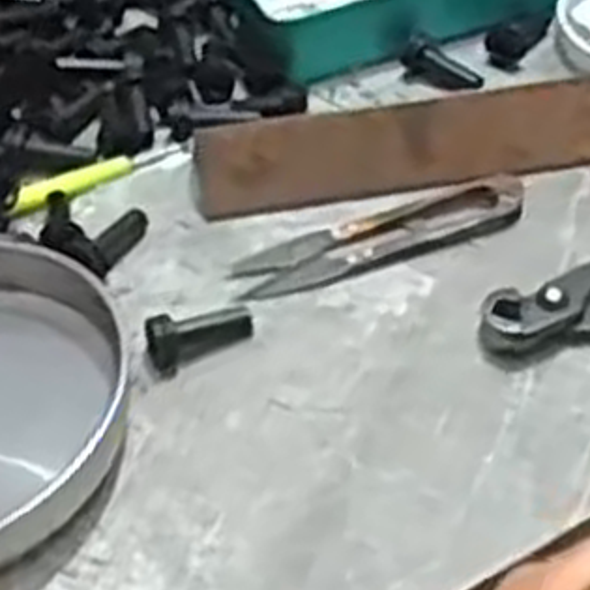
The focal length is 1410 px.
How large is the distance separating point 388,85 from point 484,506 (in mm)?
239

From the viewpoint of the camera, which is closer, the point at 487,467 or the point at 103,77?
the point at 487,467

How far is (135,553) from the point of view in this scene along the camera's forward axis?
463mm

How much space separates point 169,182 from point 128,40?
0.339 ft

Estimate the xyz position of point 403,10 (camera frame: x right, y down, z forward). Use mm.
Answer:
(49, -129, 631)

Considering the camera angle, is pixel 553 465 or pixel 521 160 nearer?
pixel 553 465

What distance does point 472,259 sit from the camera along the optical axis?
1.787 feet

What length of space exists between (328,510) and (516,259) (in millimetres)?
134

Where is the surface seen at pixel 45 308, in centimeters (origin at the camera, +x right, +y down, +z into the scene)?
(-9.3, 0.5, 53.8)

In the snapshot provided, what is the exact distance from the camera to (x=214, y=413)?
1.650 ft

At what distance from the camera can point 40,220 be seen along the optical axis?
57.8cm

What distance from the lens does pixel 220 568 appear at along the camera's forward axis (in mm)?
457

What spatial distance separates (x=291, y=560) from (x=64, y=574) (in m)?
0.072

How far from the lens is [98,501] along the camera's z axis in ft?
1.570

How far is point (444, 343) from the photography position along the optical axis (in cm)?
52.0

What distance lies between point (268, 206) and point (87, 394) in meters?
0.110

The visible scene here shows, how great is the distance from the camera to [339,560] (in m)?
0.455

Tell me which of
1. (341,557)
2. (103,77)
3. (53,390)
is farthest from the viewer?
(103,77)

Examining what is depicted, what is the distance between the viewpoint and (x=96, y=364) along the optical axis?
1.725ft

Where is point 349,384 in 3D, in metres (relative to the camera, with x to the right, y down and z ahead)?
(0.020, 0.032, 0.508)

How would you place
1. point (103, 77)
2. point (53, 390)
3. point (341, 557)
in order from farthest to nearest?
point (103, 77) > point (53, 390) > point (341, 557)

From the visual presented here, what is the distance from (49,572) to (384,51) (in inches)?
11.47

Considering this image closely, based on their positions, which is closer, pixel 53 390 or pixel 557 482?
pixel 557 482
